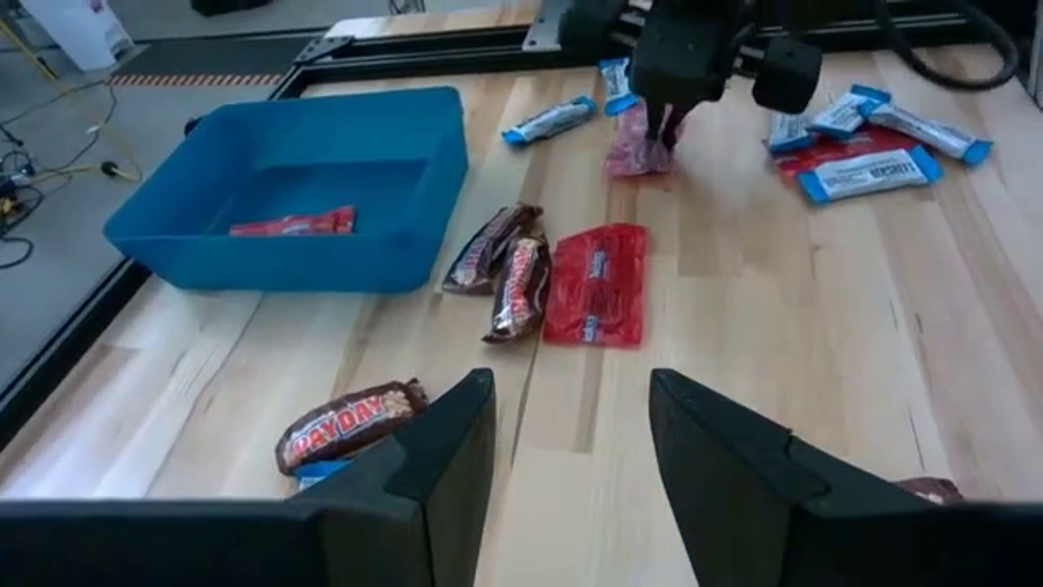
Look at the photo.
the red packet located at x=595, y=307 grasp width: 62 mm.
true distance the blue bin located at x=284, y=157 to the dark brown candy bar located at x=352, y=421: 346 mm.
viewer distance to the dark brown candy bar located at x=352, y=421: 303 mm.
